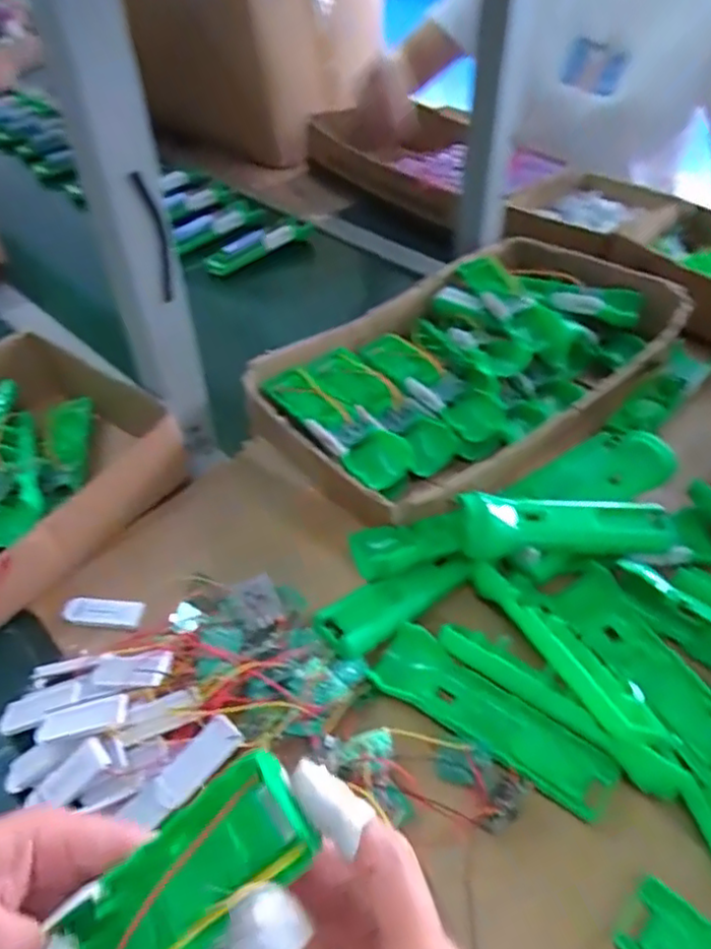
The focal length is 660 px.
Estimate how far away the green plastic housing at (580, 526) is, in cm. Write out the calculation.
Edge pixels: (461, 527), (674, 527)
Physical size ≈ 16.0 cm
Apparent size = 674 - 461 = 213 px
Distance from the camera = focal length · physical size / apparent size = 660 · 16.0 / 213 = 49.6 cm
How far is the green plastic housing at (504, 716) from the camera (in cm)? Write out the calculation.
Edge pixels: (390, 640), (608, 786)
Physical size ≈ 16.9 cm
Apparent size = √((608 - 390)² + (786 - 640)²) = 262 px
Distance from the camera = focal length · physical size / apparent size = 660 · 16.9 / 262 = 42.6 cm
